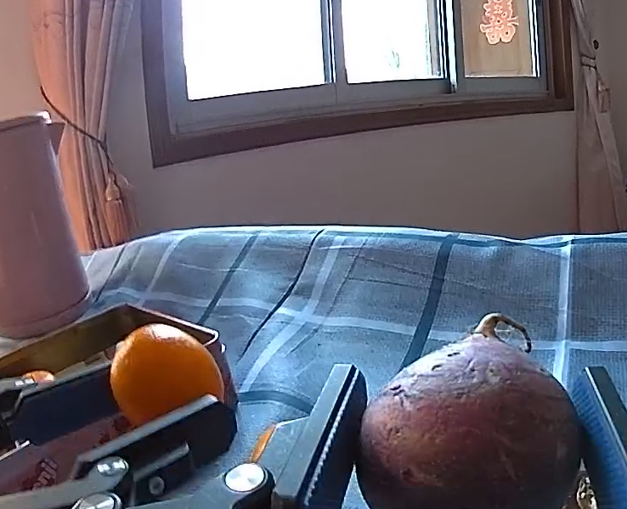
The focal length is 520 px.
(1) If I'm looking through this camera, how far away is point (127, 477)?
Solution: About 0.11 m.
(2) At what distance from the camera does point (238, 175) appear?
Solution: Roughly 1.42 m.
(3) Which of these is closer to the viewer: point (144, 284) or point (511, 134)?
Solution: That would be point (144, 284).
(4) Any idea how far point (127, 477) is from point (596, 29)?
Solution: Estimated: 2.55 m.
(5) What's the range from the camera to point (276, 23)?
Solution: The depth is 1.49 m.
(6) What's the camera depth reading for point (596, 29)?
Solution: About 2.00 m from the camera.
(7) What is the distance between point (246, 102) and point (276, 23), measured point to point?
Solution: I get 0.28 m.
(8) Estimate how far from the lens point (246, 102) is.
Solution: Roughly 1.45 m.
